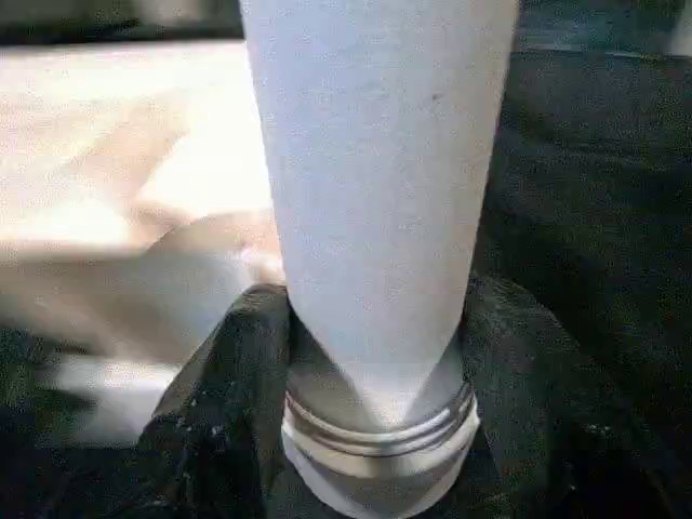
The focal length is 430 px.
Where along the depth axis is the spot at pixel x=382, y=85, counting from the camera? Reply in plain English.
About 2.3 in from the camera.
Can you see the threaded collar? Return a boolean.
true
